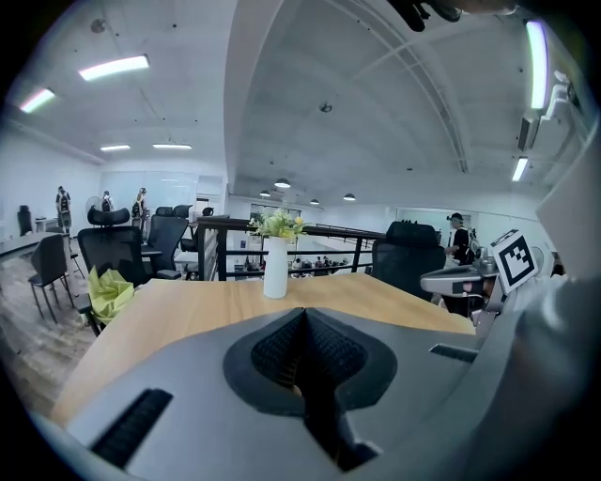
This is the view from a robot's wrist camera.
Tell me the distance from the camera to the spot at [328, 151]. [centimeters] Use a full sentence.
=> The camera sees the spot at [328, 151] at a depth of 391 centimetres.
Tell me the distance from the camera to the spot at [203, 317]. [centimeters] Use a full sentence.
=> The camera sees the spot at [203, 317] at a depth of 33 centimetres.
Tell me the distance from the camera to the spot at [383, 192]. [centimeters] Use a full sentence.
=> The camera sees the spot at [383, 192] at a depth of 506 centimetres.
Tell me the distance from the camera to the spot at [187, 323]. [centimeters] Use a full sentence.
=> The camera sees the spot at [187, 323] at a depth of 29 centimetres.
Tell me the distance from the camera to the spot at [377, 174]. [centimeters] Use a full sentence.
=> The camera sees the spot at [377, 174] at a depth of 467 centimetres.
